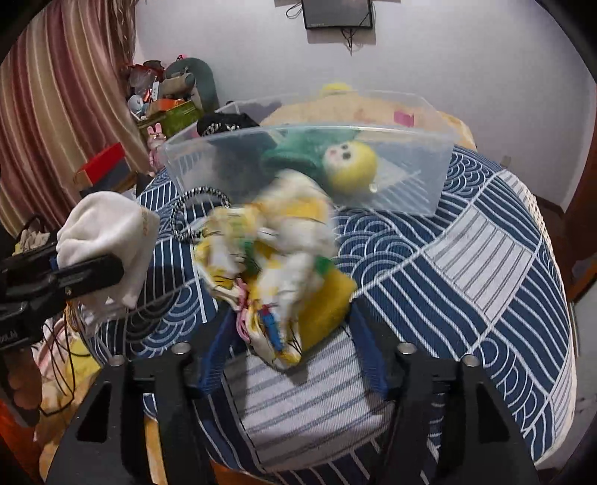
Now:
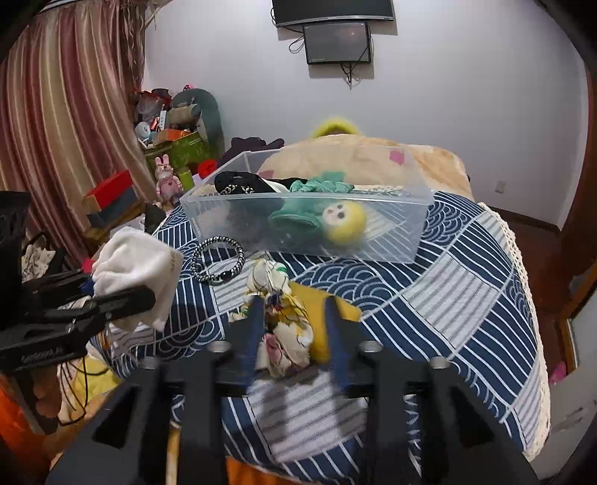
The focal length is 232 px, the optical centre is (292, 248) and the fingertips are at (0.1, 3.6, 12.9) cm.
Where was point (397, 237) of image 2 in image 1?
[413, 187]
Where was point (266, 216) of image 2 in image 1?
[257, 160]
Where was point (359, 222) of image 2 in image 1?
[368, 164]
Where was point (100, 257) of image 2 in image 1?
[66, 223]
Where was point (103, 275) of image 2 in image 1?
[65, 244]
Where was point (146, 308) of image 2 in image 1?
[112, 282]
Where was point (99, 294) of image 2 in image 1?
[61, 266]
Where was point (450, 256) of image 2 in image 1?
[476, 210]
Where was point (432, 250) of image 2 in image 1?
[455, 202]
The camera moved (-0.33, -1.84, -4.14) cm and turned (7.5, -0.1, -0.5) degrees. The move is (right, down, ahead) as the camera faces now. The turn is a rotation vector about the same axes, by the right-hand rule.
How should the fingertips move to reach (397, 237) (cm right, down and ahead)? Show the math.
In image 1: (413, 187)
Lens distortion: too large to triangulate
Estimated depth: about 19.1 cm
Right of the camera: about 9.4 cm
Down from the camera: about -0.9 cm
Offset = (right, down, depth) - fingertips = (9.4, -0.9, 19.1) - (0.1, 3.6, 12.9) = (9.3, -4.5, 6.2) cm
Would the fingertips close on that exact spot? no
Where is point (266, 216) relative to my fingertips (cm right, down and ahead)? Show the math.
In image 1: (257, 160)
Lens distortion: too large to triangulate
Estimated depth: about 22.0 cm
Right of the camera = (x - centre x) * depth / focal length = (266 - 292) * 22.0 / 232 = -2.5 cm
Down from the camera = (y - centre y) * depth / focal length = (216 - 248) * 22.0 / 232 = -3.0 cm
Offset = (right, down, depth) - fingertips = (-2.5, -3.0, 22.0) - (0.1, 3.6, 12.9) = (-2.6, -6.6, 9.1) cm
Would the fingertips close on that exact spot? no
